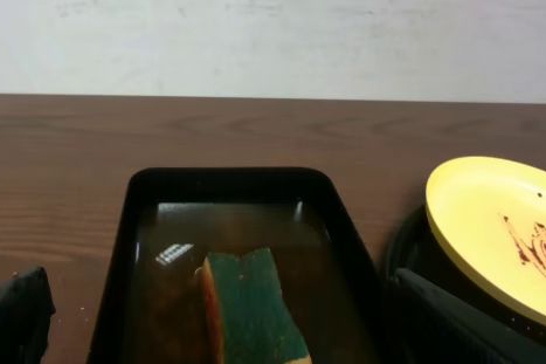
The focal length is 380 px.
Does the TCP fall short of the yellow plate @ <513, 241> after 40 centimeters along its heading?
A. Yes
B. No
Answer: B. No
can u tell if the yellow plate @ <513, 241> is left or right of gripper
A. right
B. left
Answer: A. right
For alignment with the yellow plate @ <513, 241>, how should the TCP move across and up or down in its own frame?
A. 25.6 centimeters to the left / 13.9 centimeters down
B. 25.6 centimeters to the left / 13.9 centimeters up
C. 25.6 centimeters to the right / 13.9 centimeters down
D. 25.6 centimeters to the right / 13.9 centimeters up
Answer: C. 25.6 centimeters to the right / 13.9 centimeters down
